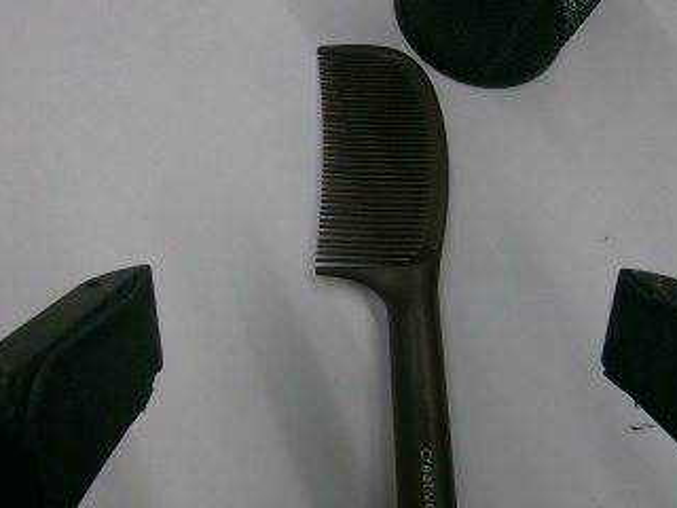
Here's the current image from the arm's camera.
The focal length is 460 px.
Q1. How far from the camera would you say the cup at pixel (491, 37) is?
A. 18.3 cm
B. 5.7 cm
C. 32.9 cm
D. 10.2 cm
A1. A.

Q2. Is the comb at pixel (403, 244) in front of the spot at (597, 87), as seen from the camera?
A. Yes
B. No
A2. A.

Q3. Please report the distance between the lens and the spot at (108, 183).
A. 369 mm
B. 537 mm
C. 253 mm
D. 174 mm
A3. D.

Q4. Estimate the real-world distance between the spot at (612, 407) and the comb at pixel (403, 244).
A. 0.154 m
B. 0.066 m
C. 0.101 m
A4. C.

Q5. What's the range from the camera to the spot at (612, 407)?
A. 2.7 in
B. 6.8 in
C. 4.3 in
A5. B.

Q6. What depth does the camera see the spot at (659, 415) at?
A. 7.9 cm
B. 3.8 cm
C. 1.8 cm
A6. A.

